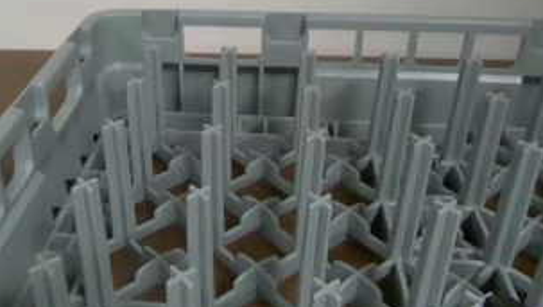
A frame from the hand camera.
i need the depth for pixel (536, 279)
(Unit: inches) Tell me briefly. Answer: The depth is 11.6 inches.
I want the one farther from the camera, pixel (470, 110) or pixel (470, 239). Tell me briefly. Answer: I think pixel (470, 110).
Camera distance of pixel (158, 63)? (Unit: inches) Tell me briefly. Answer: 17.6 inches, roughly.
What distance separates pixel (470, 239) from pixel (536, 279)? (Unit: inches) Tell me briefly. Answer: Around 3.0 inches.
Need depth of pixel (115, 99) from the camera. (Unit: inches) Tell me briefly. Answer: Depth: 17.7 inches.
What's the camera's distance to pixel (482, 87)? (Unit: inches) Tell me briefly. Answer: The depth is 18.2 inches.
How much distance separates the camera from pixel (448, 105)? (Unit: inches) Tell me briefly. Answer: I'd estimate 18.2 inches.
